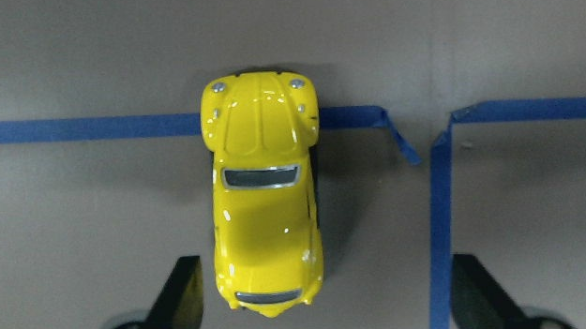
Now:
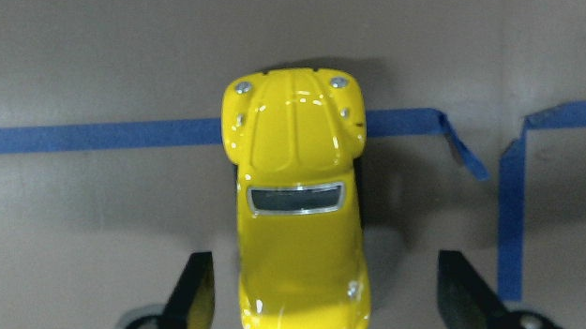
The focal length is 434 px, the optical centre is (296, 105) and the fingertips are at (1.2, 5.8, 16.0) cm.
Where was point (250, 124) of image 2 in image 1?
[224, 117]
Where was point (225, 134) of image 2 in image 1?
[203, 126]
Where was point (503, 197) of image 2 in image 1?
[434, 179]
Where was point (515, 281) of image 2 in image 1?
[445, 248]
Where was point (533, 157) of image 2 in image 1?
[457, 146]
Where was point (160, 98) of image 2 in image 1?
[148, 96]
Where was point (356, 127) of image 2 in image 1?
[311, 120]
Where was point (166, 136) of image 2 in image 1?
[153, 128]
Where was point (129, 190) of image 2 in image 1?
[121, 175]
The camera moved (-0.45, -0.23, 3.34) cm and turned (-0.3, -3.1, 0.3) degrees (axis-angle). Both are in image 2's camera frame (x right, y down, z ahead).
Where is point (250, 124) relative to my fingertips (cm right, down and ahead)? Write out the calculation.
Same point in image 1: (224, 117)
Lens distortion: small
Corrected for the turn = (224, 117) rotated by (0.3, 3.1, -0.3) degrees = (248, 115)
Shift in y = 115 - 124 = -9 px, too small to triangulate
Depth ≈ 14.3 cm
Right of the camera = (x - centre x) · depth / focal length = (250 - 296) · 14.3 / 434 = -1.5 cm
Down from the camera = (y - centre y) · depth / focal length = (124 - 105) · 14.3 / 434 = 0.6 cm
From the fingertips = (right, down, depth) - fingertips = (-1.5, 0.6, 14.3) - (1.2, 5.8, 16.0) = (-2.7, -5.2, -1.7) cm
Between the fingers? no
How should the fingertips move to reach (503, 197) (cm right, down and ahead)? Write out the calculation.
Same point in image 1: (434, 179)
Lens distortion: small
Corrected for the turn = (434, 179) rotated by (0.3, 3.1, -0.3) degrees = (461, 177)
Shift in x = 461 - 503 = -42 px
Pixels from centre = 461 - 296 = 165 px
Depth = (focal length · move right - pixels from centre · move ahead) / shift = (434 · (-0.45) - 165 · 3.34) / (-42) = (-195.3 - 551.1) / (-42) = -746.4 / (-42) = 17.8 cm
Right of the camera = (x - centre x) · depth / focal length = (503 - 296) · 17.8 / 434 = 8.5 cm
Down from the camera = (y - centre y) · depth / focal length = (197 - 105) · 17.8 / 434 = 3.8 cm
From the fingertips = (right, down, depth) - fingertips = (8.5, 3.8, 17.8) - (1.2, 5.8, 16.0) = (7.3, -2.0, 1.8) cm
Between the fingers? no
